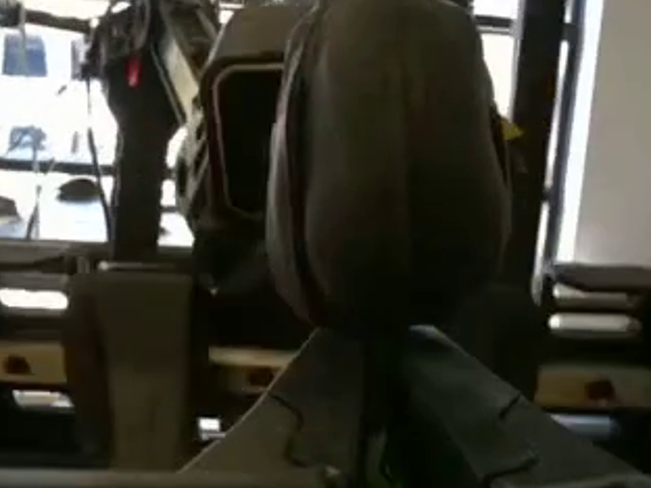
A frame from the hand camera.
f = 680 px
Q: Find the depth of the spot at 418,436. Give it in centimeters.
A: 8.0
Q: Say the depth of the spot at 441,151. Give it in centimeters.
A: 9.4
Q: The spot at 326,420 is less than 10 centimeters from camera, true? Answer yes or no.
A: yes
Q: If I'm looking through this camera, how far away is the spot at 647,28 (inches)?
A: 121.1
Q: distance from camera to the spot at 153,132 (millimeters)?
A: 514
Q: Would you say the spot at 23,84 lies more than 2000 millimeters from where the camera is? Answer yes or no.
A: yes
